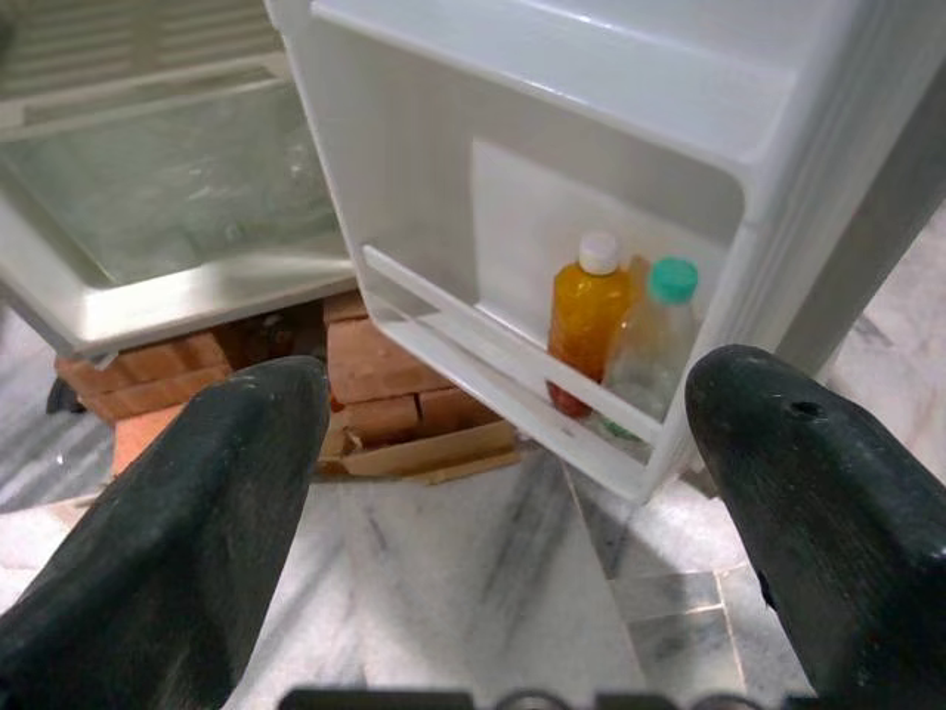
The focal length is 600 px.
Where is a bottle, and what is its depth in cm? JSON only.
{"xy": [652, 346], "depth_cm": 43.6}
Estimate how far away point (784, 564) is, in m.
0.076
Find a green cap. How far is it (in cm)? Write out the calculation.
Position in the image: (671, 281)
Edge pixels: (648, 281), (696, 281)
Span in the image = 696 - 648 = 48 px
Physical span ~ 3.1 cm
Depth = focal length * physical span / span in the image = 600 * 3.1 / 48 = 38.8 cm
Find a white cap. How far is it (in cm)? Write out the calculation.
Position in the image: (599, 258)
Edge pixels: (580, 252), (618, 252)
Span in the image = 618 - 580 = 38 px
Physical span ~ 2.8 cm
Depth = focal length * physical span / span in the image = 600 * 2.8 / 38 = 44.2 cm
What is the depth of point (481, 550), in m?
0.798
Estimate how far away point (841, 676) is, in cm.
6.6
